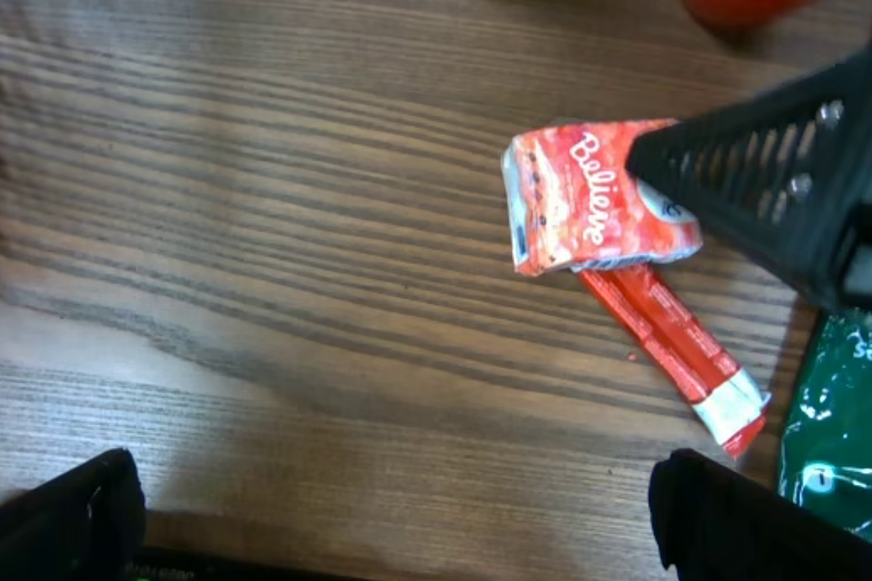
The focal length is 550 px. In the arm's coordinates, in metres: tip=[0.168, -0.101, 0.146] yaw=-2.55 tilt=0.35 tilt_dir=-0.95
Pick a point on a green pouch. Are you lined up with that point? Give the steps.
Green pouch: at (862, 439)
Going straight down, the gripper lands at: (407, 324)
Offset right in the image ≈ 0.208 m
Offset up in the image ≈ -0.048 m
Image right, in the arm's axes = (cos(yaw), sin(yaw)) = (cos(-2.55), sin(-2.55)) = (-0.830, -0.558)
Image up, in the arm's axes = (-sin(yaw), cos(yaw)) = (0.558, -0.830)
Move = offset right × image right + offset up × image up = 0.208 × (-0.830, -0.558) + (-0.048) × (0.558, -0.830) = (-0.199, -0.076) m
New position = tip + move = (0.168, -0.101) + (-0.199, -0.076) = (-0.031, -0.177) m
Distance to move = √((-0.199)² + (-0.076)²) = 0.213 m
Lined up (within 0.02 m)? 0.213 ≥ 0.02, so no
